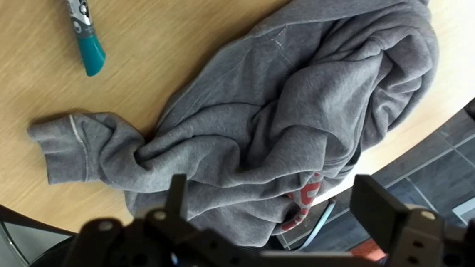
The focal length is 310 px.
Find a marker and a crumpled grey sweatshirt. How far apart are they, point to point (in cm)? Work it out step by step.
Marker: at (86, 39), depth ≈ 25.8 cm
Crumpled grey sweatshirt: at (242, 125), depth ≈ 38.5 cm
Offset in the image plane ≈ 15.8 cm
Depth offset = 38.5 - 25.8 = 12.7 cm
Distance = √(offset in the image plane² + depth offset²) = √(15.8² + 12.7²) = 20.3 cm
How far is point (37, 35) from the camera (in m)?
0.257
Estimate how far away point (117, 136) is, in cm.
33.4
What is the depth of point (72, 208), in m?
0.424
